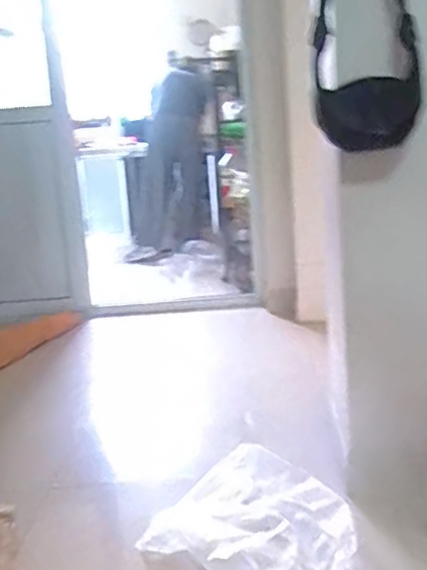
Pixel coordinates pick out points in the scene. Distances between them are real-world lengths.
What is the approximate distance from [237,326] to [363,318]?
4.067ft

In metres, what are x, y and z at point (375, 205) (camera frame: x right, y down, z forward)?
(0.362, -0.179, 1.203)

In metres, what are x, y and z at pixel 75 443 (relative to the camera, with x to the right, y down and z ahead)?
(-0.367, 0.418, 1.596)

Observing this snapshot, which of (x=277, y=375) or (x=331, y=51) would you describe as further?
(x=277, y=375)

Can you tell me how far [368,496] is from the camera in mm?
1260

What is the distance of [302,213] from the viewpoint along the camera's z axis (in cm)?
217.2

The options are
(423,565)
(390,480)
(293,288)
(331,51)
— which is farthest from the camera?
(293,288)

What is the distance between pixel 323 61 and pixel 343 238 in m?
0.406

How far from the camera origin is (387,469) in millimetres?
1297

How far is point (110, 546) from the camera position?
4.212 ft

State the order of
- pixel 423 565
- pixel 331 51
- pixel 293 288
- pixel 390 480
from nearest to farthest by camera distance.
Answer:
pixel 331 51, pixel 423 565, pixel 390 480, pixel 293 288

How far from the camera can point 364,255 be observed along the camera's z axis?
49.34 inches

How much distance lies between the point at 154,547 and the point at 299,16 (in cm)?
177.4

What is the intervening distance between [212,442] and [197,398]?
195 millimetres

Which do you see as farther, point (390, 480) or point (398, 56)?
point (390, 480)

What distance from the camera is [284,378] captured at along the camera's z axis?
2.389 m

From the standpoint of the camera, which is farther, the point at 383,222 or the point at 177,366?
the point at 177,366

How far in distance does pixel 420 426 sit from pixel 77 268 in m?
1.788

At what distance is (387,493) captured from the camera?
1263 mm

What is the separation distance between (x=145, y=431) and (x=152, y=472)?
0.538 ft

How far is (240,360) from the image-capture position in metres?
2.503

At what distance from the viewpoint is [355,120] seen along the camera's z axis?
108.4 cm

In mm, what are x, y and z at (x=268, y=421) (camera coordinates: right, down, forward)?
(231, 548, 2357)
